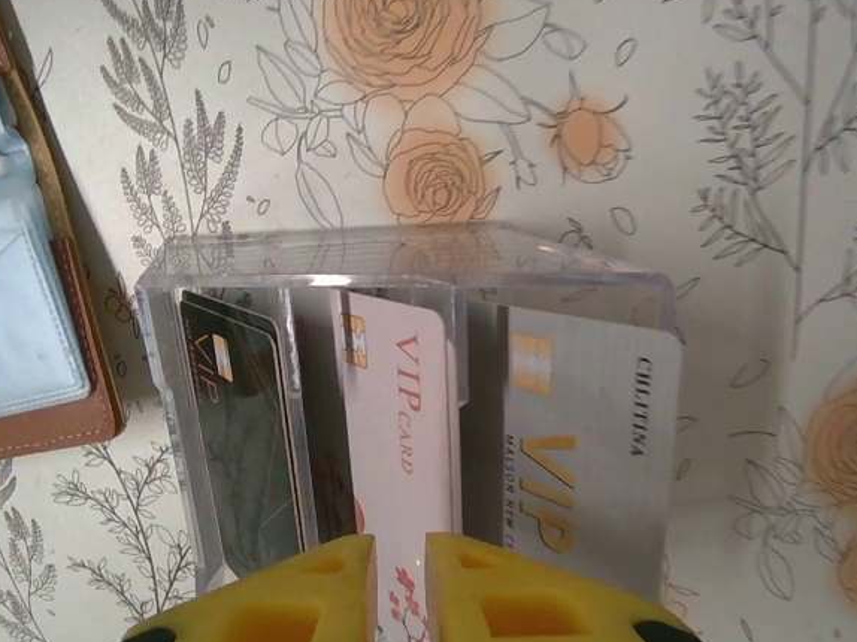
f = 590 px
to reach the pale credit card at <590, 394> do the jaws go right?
yes

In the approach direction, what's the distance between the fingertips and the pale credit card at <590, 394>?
~1.9 cm

